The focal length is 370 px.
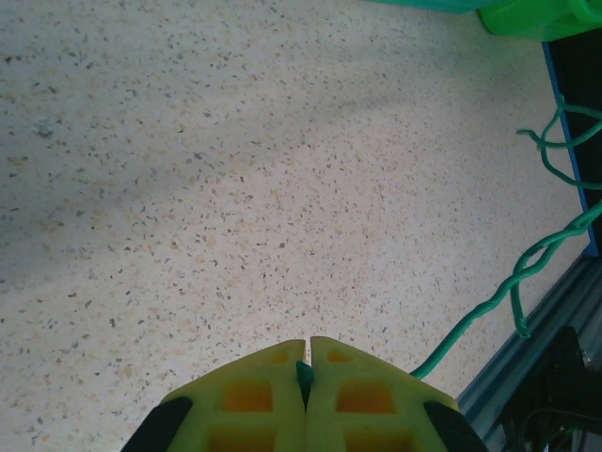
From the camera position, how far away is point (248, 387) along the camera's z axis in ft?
0.23

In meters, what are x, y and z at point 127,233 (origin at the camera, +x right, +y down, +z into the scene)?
(-0.086, 0.004, 0.181)

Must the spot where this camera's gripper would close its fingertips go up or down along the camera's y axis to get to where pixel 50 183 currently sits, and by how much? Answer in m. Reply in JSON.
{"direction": "up", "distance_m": 0.053}

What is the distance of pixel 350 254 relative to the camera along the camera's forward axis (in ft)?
0.88

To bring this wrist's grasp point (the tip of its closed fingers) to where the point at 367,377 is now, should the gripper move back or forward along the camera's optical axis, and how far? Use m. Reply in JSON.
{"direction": "back", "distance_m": 0.022}

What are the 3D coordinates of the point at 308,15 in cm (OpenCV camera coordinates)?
(0.5, -15.5, 26.8)

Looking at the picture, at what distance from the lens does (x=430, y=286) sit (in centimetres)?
31.8

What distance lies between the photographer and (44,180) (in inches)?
6.42

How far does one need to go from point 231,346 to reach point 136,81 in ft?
0.50

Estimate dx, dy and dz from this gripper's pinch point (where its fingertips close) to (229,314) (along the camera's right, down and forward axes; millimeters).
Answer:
(-42, 16, 114)

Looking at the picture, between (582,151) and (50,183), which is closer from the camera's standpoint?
(50,183)

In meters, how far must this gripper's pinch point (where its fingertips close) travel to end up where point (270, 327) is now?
0.13

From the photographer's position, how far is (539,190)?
474mm

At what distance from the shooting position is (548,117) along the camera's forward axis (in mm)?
521

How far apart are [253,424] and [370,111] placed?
0.28 meters

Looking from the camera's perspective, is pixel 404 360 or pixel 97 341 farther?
pixel 404 360

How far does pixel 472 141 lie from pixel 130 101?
33.8 centimetres

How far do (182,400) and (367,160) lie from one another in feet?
0.82

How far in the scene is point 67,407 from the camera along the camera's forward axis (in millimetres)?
159

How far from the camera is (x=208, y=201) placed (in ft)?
0.68

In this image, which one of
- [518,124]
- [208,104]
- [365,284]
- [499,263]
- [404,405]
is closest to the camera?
[404,405]

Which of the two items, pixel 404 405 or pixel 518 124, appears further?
pixel 518 124

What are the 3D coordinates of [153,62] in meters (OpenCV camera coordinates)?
(-0.080, -0.089, 0.198)

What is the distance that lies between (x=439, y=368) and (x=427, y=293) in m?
0.07

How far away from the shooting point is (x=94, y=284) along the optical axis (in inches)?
6.70

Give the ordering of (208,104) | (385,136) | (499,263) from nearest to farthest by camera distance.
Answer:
(208,104) → (385,136) → (499,263)

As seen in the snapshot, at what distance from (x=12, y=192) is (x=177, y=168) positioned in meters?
0.07
